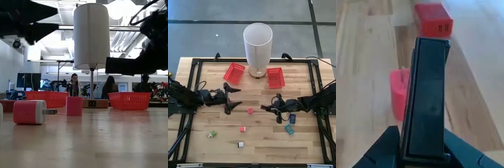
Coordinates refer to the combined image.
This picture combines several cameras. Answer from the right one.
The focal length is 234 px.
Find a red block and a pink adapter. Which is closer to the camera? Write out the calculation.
Red block: at (434, 19), depth ≈ 32.6 cm
Pink adapter: at (399, 94), depth ≈ 20.9 cm
Comparison: 20.9 < 32.6
Closer to the camera: pink adapter
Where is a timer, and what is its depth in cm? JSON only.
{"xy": [425, 109], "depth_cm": 8.5}
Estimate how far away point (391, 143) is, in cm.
8.5
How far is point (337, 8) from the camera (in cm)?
41.5
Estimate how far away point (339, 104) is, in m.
0.251
